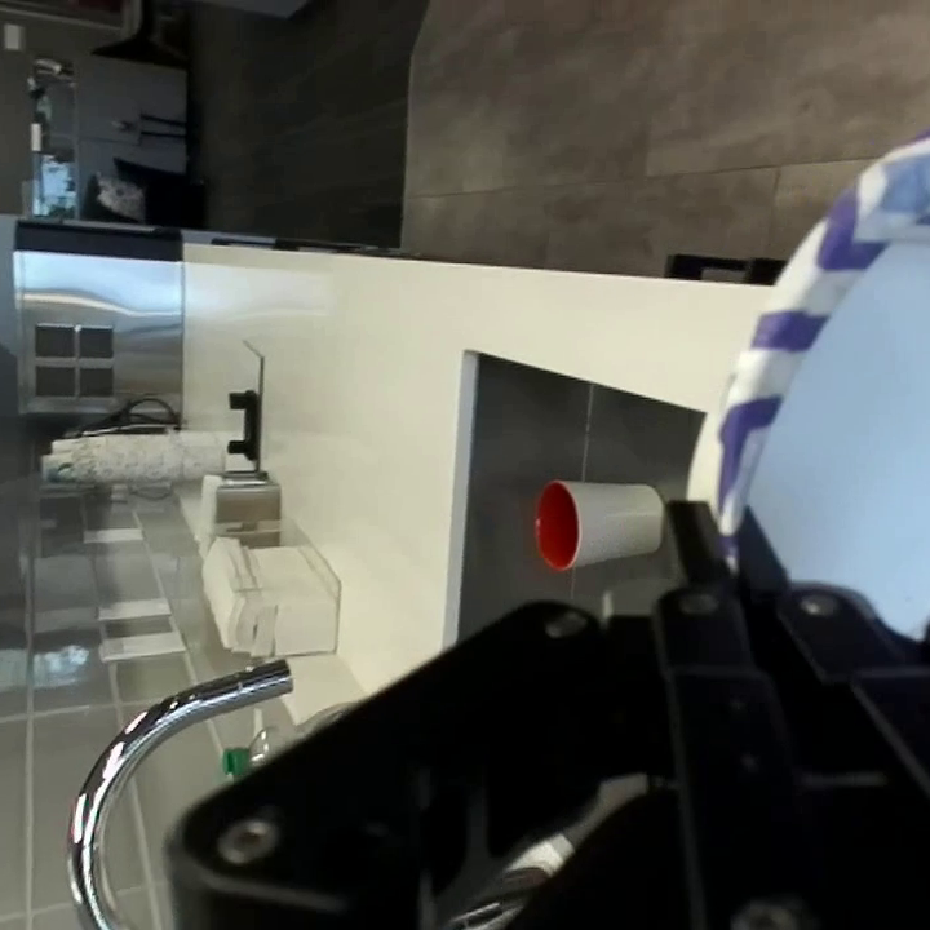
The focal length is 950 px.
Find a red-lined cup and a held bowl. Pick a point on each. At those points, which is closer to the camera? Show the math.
Red-lined cup: pixel (607, 523), depth ~ 94.6 cm
Held bowl: pixel (899, 426), depth ~ 20.1 cm
Compare the depths: 20.1 < 94.6
Answer: held bowl
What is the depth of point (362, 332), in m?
1.320
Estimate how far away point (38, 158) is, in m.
4.731
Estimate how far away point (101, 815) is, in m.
0.718
